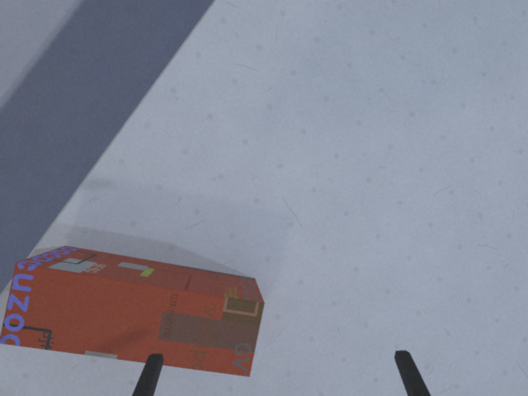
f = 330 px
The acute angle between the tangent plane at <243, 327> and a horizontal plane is 0°.
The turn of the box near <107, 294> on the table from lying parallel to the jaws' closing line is 13°.
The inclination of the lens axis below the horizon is 83°.
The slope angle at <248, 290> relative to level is 90°.
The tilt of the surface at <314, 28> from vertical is 90°.
